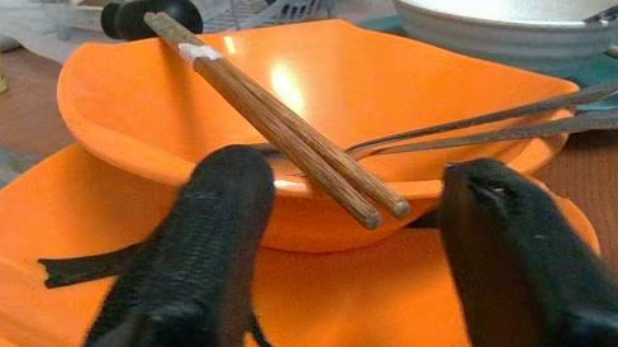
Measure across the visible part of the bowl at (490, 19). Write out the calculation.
Real span ≈ 13.7 cm
Edge pixels: (395, 6), (617, 38)
Span in the image = √((617 − 395)² + (38 − 6)²) = 224 px
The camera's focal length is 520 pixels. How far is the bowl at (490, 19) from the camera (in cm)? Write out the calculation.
Distance = focal length × real span ÷ span in the image = 520 × 13.7 ÷ 224 = 31.8 cm
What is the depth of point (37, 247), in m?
0.182
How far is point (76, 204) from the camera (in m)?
0.208
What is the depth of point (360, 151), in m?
0.226
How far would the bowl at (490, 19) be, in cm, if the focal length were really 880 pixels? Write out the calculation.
Distance = focal length × real span ÷ span in the image = 880 × 13.7 ÷ 224 = 53.8 cm
